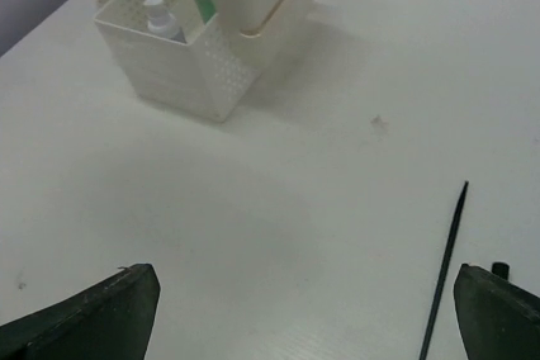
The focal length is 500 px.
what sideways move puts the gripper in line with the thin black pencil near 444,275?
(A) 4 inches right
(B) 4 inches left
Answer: A
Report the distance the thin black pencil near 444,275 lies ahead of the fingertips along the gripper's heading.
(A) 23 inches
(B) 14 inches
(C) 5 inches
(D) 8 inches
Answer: C
